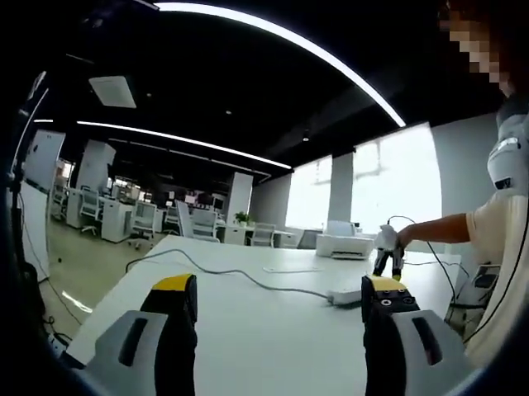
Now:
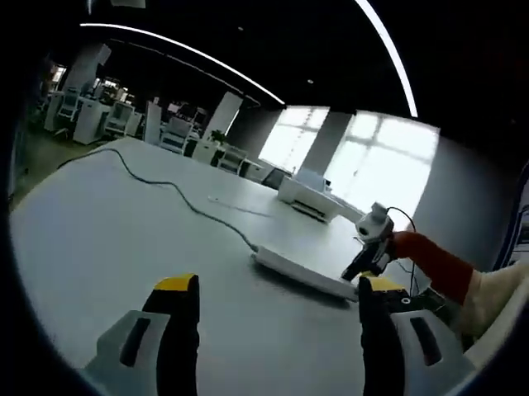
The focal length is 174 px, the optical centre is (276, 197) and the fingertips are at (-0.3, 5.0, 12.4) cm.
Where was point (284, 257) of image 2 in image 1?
[348, 292]
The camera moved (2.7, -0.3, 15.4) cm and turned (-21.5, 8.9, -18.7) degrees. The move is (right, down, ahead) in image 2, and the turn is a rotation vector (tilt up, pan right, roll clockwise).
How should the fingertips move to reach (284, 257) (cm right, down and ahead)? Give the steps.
Same point in image 1: (348, 292)
Lens distortion: too large to triangulate
Depth ≈ 28.4 cm
Right of the camera ≈ 1.3 cm
Down from the camera ≈ 10.2 cm
From the fingertips = (right, down, depth) - fingertips = (1.3, 10.2, 28.4) - (-0.3, 5.0, 12.4) = (1.6, 5.2, 16.0) cm
Between the fingers? no
